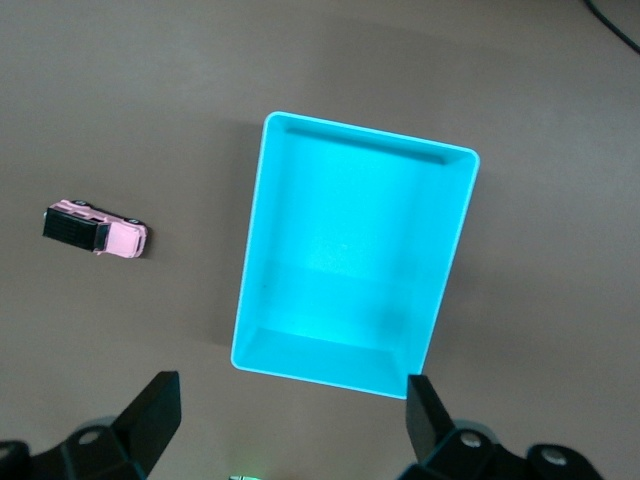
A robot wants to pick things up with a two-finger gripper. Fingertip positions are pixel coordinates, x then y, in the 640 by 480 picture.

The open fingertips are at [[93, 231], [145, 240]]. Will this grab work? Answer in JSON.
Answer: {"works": false, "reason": "finger_hits_object"}

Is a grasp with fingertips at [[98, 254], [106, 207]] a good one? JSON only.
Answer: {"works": true}

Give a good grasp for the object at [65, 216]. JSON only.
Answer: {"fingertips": [[92, 256], [102, 201]]}

